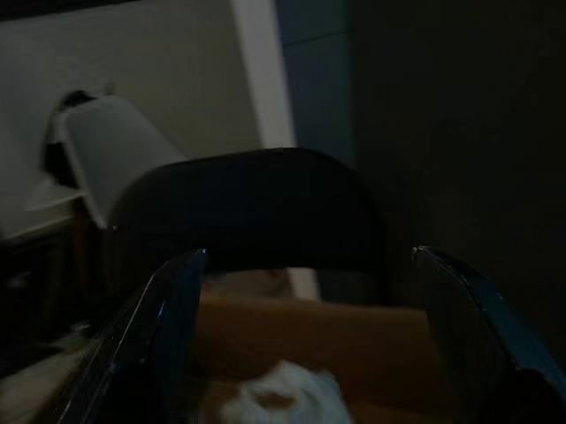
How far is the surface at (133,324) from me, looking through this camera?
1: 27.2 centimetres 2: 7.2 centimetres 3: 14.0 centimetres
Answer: 2
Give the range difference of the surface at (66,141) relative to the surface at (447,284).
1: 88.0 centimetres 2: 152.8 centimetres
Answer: 1
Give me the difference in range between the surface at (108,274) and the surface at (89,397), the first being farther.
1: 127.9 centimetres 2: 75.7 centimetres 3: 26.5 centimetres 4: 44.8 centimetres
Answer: 4
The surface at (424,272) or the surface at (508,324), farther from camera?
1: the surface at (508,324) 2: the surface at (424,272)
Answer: 2
